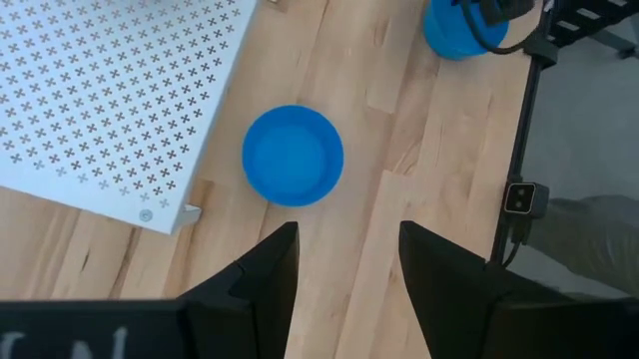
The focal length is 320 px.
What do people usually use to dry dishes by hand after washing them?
A dish towel
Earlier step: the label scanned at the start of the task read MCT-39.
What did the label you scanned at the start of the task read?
The label read MCT-39.
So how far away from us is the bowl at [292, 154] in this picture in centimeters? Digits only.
42.3
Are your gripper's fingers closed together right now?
No, the two fingers are spread apart with a gap between them.
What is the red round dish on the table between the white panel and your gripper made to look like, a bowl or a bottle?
A bowl, but it's blue, not red
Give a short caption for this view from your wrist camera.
Gripper above a wooden tabletop
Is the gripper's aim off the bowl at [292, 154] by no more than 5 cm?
no
